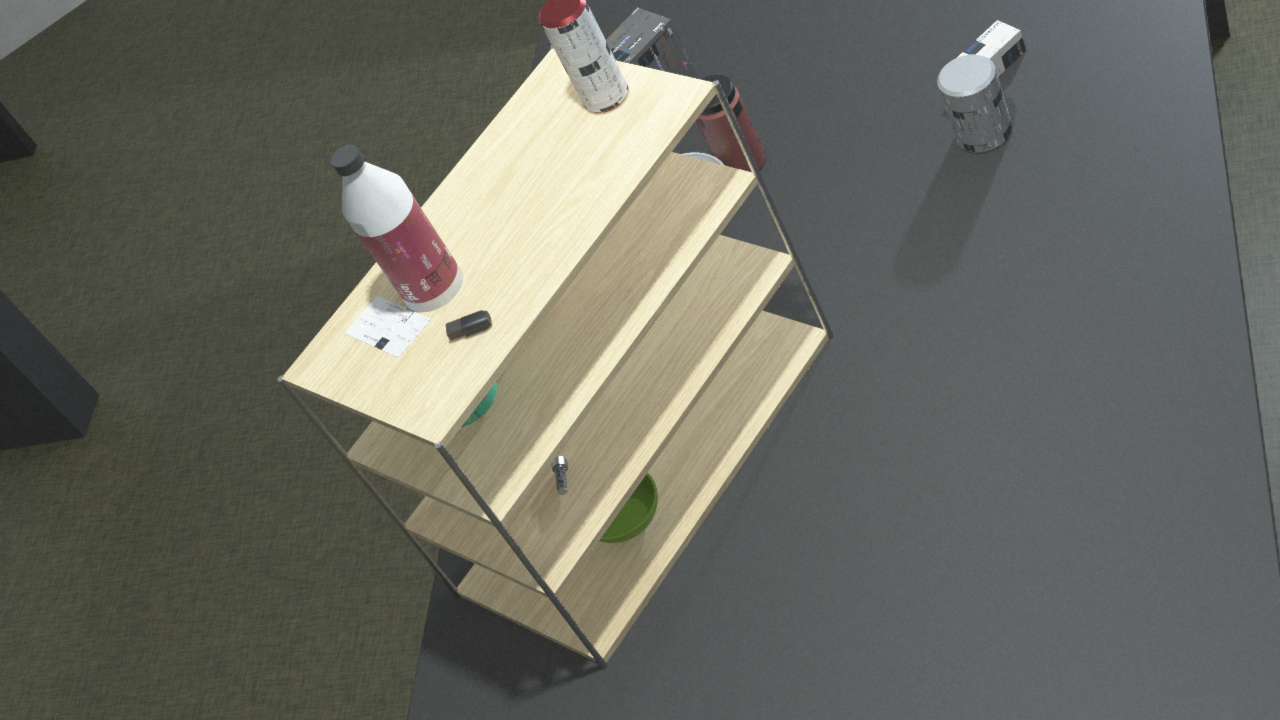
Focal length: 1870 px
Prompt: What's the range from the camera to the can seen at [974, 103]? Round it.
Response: 8 feet

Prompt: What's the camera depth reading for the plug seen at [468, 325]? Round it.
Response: 6 feet

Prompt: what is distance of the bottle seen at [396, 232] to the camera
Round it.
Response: 6 feet

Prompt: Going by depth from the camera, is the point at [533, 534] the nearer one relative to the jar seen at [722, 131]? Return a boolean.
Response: True

